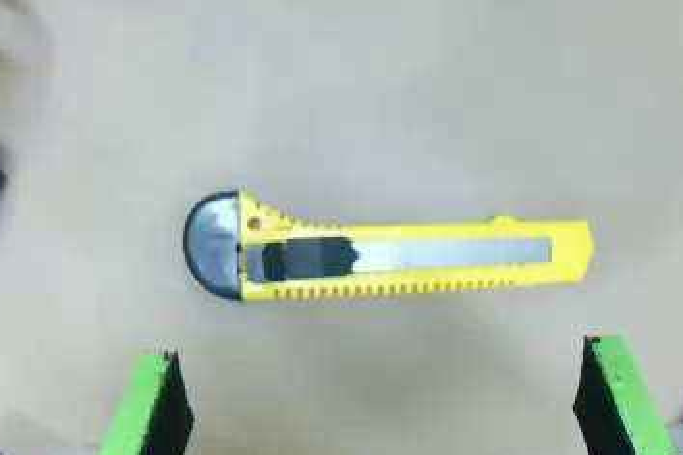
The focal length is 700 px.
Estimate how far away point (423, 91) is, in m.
0.259
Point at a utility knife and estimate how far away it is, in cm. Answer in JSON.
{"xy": [388, 257], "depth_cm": 24.6}
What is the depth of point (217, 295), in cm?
23.9
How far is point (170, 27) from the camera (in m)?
0.250
